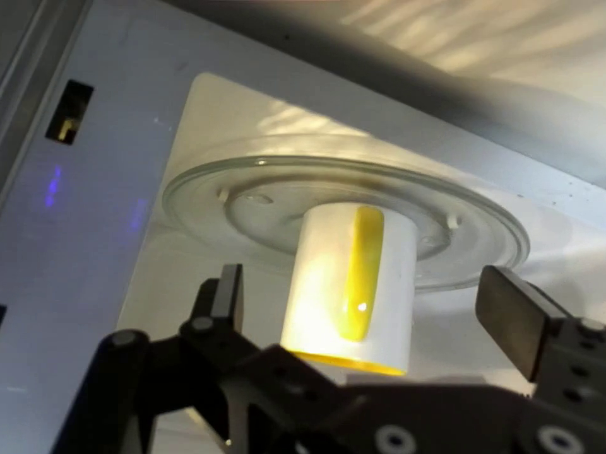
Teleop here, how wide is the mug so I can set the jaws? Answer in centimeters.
Somewhere near 7.8 centimeters.
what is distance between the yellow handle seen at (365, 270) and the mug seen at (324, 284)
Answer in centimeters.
They're about 2.6 centimeters apart.
